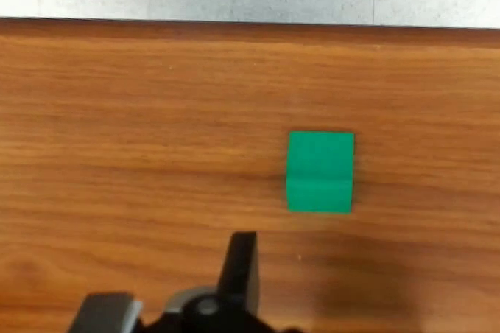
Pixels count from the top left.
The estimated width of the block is 3.0 cm.
